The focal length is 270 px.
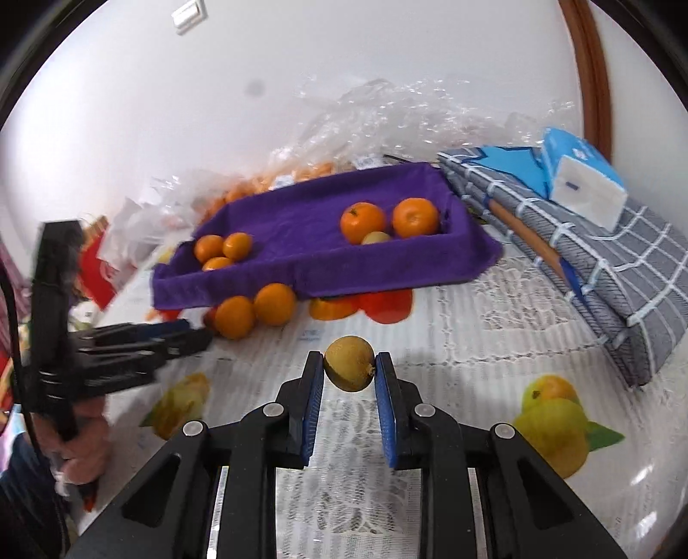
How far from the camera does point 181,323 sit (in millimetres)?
209

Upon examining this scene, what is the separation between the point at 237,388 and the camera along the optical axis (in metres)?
0.167

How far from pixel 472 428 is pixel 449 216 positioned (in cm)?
18.5

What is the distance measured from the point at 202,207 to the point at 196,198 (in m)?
0.022

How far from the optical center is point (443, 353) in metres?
0.153

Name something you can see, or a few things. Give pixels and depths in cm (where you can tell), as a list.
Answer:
- blue tissue pack (581, 181)
- small yellow-brown fruit (349, 363): 11.2 cm
- purple towel (310, 215): 34.1 cm

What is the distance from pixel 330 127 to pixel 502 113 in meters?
0.329

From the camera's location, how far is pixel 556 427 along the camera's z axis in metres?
0.094

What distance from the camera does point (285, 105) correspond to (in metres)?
0.427

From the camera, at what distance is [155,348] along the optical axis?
5.56 inches

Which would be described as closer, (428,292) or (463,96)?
(428,292)

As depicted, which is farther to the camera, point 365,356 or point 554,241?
point 554,241

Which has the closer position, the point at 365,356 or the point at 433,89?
the point at 365,356

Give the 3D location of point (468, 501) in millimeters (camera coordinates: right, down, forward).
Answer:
(26, 46, 40)

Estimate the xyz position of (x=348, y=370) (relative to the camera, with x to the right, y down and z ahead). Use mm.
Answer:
(0, 33, 111)

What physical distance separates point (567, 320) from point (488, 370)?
0.250 feet

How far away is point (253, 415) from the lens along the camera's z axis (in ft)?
0.236

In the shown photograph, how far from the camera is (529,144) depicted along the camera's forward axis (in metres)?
0.321
